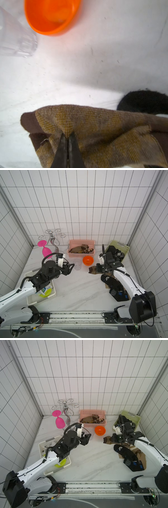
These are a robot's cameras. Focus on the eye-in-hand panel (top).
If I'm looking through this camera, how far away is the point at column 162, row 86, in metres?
around 0.177 m
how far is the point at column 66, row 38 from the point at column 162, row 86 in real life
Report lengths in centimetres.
around 19.3 cm
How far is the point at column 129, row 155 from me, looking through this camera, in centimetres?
around 9.3 cm
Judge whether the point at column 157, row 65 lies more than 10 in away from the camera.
no
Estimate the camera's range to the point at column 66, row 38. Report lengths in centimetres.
around 20.5 cm
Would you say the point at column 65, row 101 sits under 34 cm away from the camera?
yes
